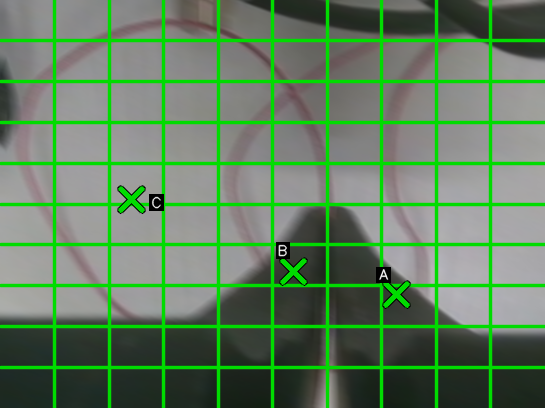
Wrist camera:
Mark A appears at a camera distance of 91 millimeters.
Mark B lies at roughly 101 millimeters from the camera.
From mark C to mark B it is 92 millimeters.
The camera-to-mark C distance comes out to 181 millimeters.
